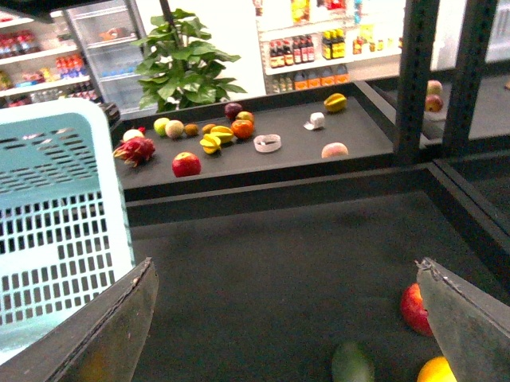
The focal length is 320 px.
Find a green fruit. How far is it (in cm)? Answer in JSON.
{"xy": [351, 365], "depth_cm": 42.5}
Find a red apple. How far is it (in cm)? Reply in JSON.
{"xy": [415, 314], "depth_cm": 47.4}
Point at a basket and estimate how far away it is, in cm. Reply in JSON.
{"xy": [66, 248], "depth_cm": 47.9}
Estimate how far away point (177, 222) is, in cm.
84.3
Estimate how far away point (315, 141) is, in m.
1.11
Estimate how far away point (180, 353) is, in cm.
53.3
